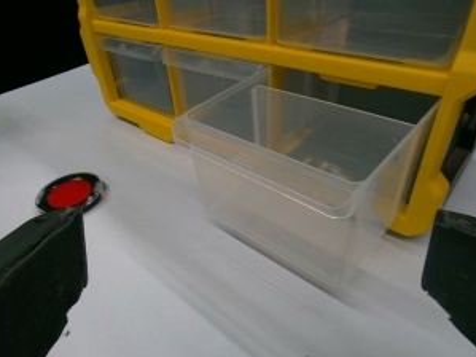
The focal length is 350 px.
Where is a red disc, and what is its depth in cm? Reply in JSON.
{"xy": [70, 193], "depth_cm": 32.4}
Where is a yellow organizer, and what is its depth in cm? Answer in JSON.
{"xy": [285, 34], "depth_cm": 24.1}
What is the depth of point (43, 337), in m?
0.072
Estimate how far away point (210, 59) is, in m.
0.291
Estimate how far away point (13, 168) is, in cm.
38.9
